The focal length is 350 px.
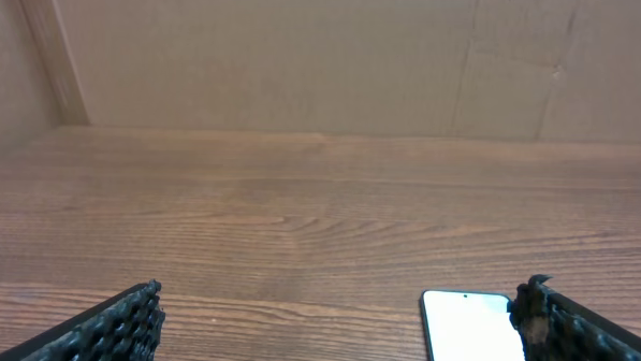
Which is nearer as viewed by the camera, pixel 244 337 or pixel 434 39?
pixel 244 337

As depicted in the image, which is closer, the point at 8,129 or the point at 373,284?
the point at 373,284

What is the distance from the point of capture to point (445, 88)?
569 mm

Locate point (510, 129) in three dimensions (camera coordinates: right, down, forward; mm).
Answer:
(328, -88, 592)

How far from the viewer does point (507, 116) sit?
58.1cm

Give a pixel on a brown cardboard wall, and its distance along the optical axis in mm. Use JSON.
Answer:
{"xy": [304, 51], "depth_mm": 560}

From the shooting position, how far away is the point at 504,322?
0.894 feet

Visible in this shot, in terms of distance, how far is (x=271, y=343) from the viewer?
268 millimetres

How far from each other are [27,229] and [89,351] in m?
0.430

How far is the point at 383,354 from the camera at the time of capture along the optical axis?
0.849 ft

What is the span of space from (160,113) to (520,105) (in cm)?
62.5

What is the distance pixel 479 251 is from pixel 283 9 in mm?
439

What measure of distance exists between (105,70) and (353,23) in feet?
1.416

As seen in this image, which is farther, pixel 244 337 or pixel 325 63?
pixel 325 63

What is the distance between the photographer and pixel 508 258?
344 mm

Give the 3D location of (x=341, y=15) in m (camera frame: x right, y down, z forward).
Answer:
(0.033, -0.252, 0.530)

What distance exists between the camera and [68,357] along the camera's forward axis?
0.204ft

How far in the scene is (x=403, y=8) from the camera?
1.698 ft
